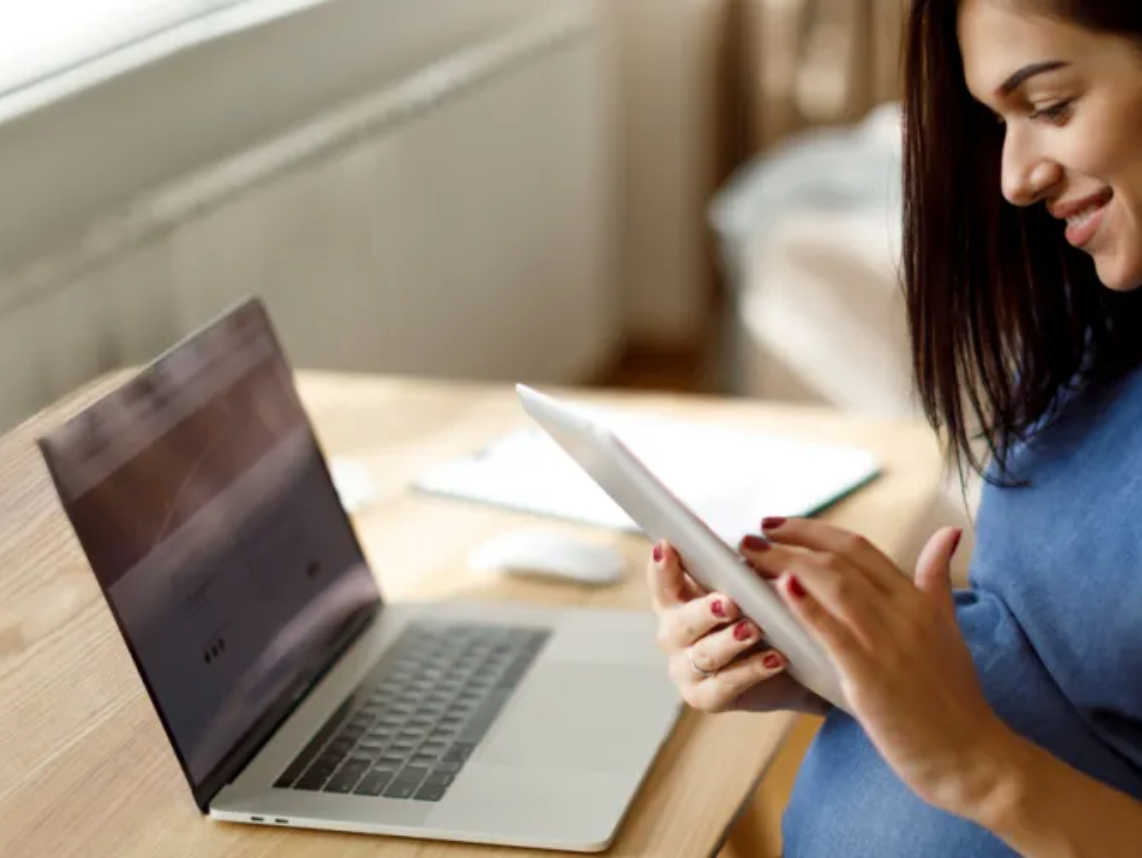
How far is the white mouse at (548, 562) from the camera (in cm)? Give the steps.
Opposite edges: (470, 553), (627, 571)
Physical size: about 10.3 cm
Size in the image = sqrt((627 - 470)^2 + (571 - 553)^2) = 158 px
Focal length: about 2760 px
Depth = focal length * physical size / size in the image = 2760 * 10.3 / 158 = 179.9 cm
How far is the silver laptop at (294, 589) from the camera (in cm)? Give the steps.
Opposite edges: (67, 418), (602, 852)
Physical size: about 37.2 cm
Size in the image = sqrt((602 - 67)^2 + (852 - 418)^2) = 689 px
Depth = focal length * physical size / size in the image = 2760 * 37.2 / 689 = 149.0 cm
